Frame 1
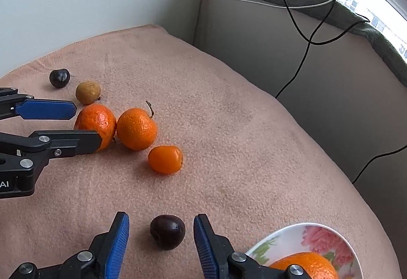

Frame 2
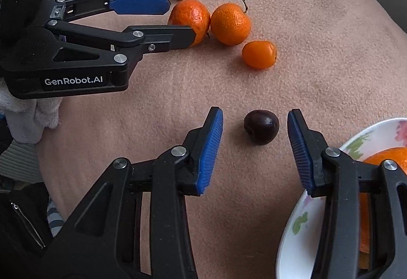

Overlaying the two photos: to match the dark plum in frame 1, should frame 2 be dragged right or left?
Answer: left
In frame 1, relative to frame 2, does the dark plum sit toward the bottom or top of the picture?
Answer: bottom
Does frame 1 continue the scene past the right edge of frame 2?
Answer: yes
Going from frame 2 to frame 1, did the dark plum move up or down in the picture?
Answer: down
